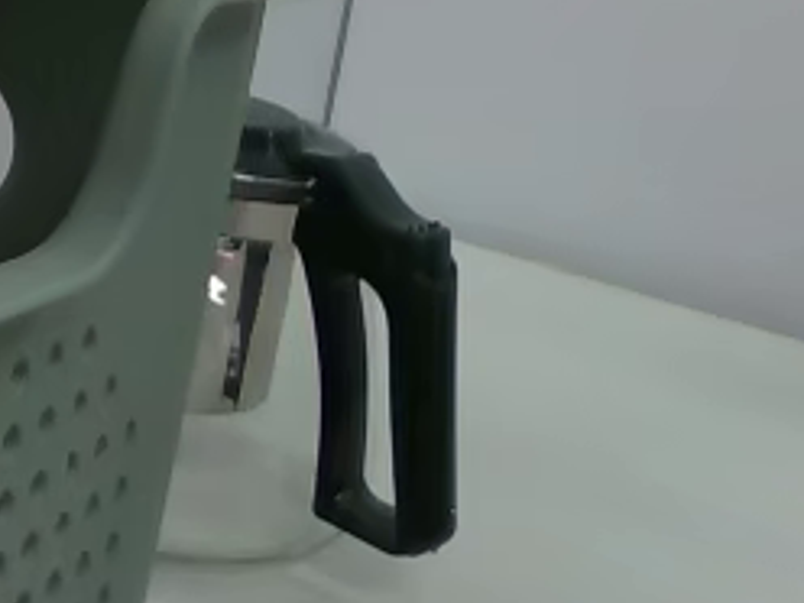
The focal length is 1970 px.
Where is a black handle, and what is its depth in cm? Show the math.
Pixel: (358, 231)
Edges: (376, 163), (376, 546)
Size in pixels = 546 - 163 = 383 px
Physical size ≈ 10.7 cm
Distance = focal length × physical size / size in pixels = 1970 × 10.7 / 383 = 55.0 cm
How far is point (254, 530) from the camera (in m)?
0.589
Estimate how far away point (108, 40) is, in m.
0.362
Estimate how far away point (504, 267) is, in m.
0.949
